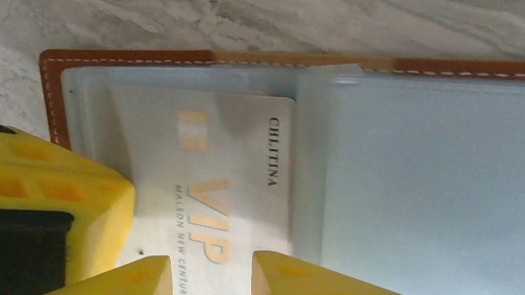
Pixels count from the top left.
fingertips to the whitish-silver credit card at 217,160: 2.9 cm
